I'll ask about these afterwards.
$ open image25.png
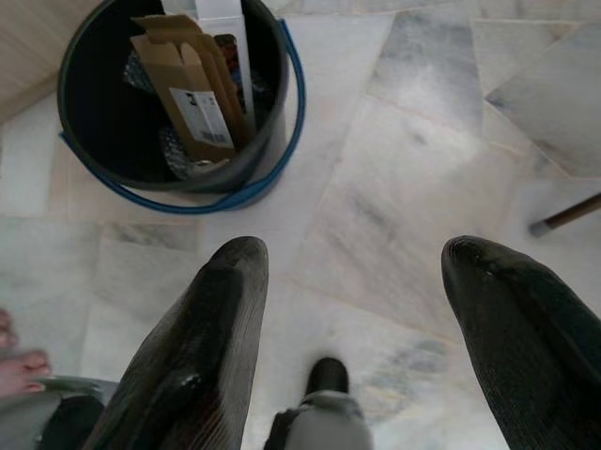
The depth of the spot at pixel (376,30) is 0.766 m.
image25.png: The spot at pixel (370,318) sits 0.669 m from the camera.
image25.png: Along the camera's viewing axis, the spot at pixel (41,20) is 0.605 m out.
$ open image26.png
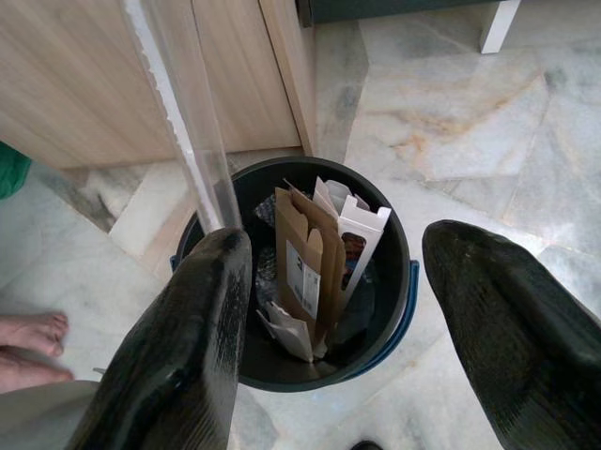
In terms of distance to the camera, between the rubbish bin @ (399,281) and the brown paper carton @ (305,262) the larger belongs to the brown paper carton.
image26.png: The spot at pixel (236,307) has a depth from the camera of 0.077 m.
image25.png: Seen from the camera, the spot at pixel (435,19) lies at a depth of 0.765 m.
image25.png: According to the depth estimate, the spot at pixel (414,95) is 0.742 m from the camera.
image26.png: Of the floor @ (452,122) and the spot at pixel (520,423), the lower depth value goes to the spot at pixel (520,423).
